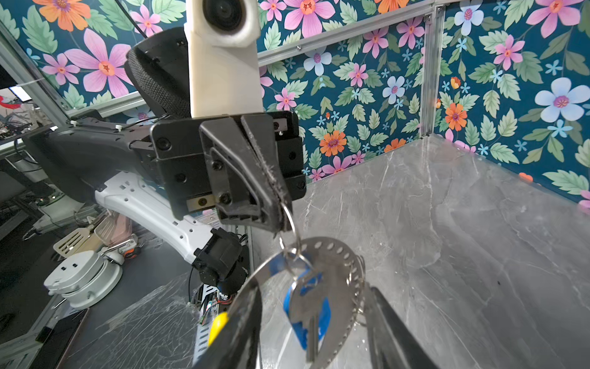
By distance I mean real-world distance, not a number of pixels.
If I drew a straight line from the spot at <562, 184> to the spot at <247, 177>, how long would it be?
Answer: around 73.0 centimetres
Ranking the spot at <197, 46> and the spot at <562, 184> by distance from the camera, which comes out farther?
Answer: the spot at <562, 184>
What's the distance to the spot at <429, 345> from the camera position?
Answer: around 33.3 centimetres
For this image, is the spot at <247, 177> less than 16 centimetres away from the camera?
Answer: yes
